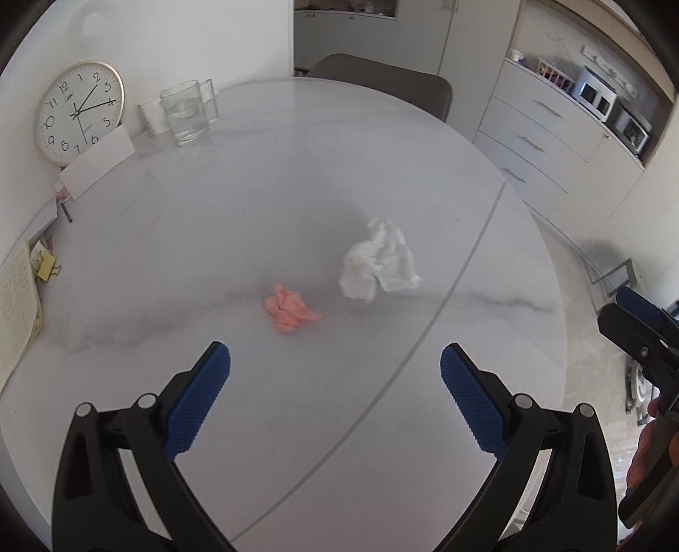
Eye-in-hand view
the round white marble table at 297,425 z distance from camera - 8.1 inches.
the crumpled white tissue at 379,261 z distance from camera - 10.8 inches.
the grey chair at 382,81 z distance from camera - 23.3 inches.
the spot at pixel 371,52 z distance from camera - 57.1 inches.
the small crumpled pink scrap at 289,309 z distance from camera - 9.4 inches.
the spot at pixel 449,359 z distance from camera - 4.1 inches.
